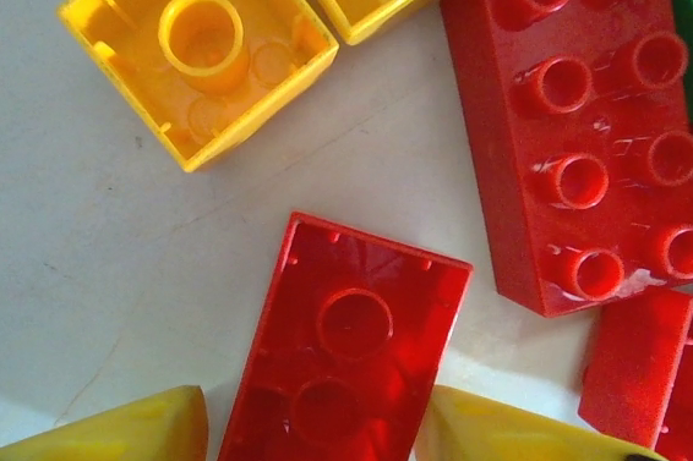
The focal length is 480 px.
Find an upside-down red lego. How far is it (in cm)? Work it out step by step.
Location: (344, 342)
Edges: (246, 367), (420, 420)
Span in pixels = √((420 - 246)² + (420 - 367)²) = 182 px
Real span ≈ 3.2 cm
Distance from the camera = focal length × real span / span in pixels = 480 × 3.2 / 182 = 8.4 cm
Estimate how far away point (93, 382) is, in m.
0.10
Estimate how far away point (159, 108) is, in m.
0.09
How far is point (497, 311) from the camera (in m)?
0.10
